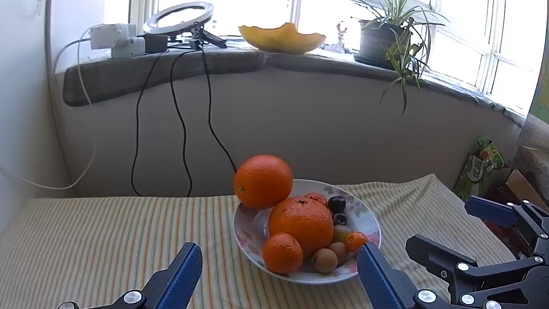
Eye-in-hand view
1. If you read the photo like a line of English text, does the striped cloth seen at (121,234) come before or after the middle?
before
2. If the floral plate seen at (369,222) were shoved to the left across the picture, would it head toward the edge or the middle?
the middle
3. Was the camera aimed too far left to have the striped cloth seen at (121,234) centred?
no
